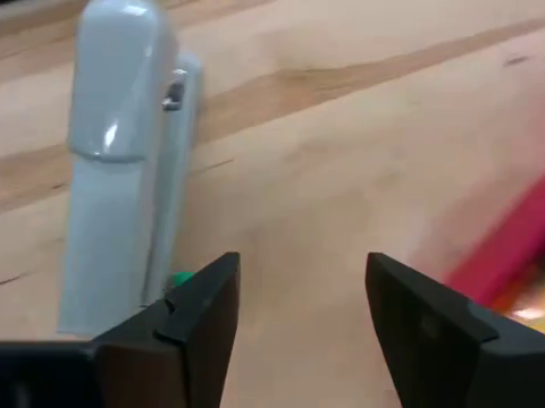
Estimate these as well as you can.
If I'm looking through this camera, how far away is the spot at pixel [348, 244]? 169 millimeters
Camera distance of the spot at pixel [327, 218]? 170 millimeters
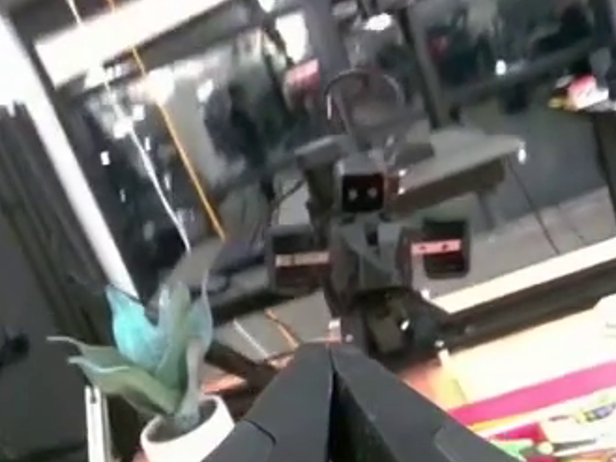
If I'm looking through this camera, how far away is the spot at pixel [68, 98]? 3716 millimeters
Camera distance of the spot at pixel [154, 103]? 3704 millimeters
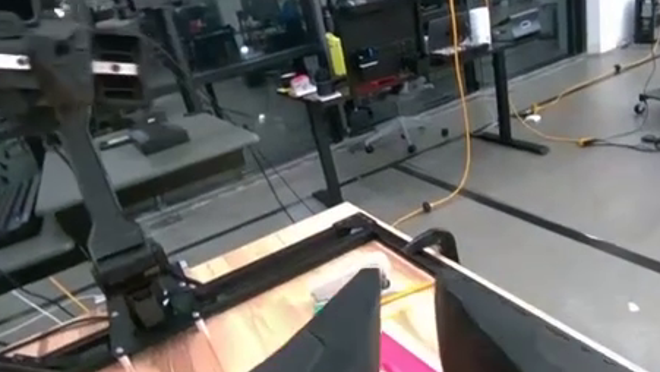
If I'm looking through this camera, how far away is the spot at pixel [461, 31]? 2960 millimeters
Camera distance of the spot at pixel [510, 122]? 3516 millimeters
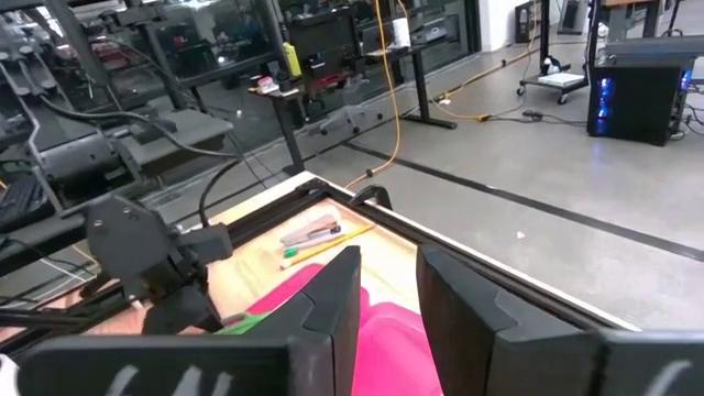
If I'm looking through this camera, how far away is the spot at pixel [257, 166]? 3466 millimeters
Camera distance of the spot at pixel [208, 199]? 3072 millimeters
